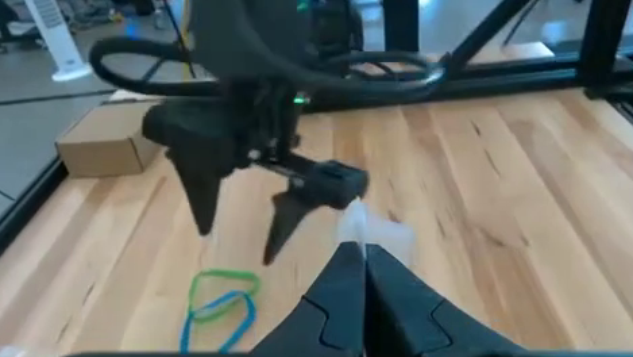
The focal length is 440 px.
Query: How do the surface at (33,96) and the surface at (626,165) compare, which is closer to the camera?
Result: The surface at (626,165) sits closer.
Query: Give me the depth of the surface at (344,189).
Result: Roughly 29.2 cm from the viewpoint.
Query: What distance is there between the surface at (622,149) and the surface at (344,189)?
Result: That's roughly 37.6 cm.
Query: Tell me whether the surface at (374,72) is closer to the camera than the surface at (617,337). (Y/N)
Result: N
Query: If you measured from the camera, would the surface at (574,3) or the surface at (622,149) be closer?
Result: Closer: the surface at (622,149)
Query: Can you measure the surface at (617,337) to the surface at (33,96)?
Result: They're about 340.6 cm apart.
